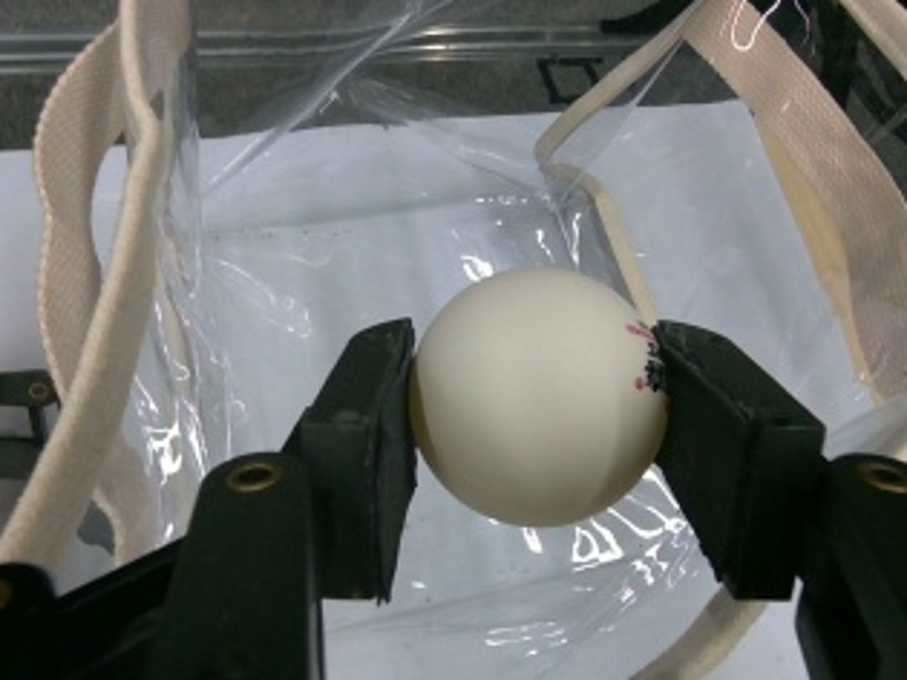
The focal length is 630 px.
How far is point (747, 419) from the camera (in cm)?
7.1
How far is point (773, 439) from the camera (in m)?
0.070
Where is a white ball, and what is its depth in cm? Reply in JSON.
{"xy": [537, 399], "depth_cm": 8.3}
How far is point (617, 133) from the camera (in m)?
0.393
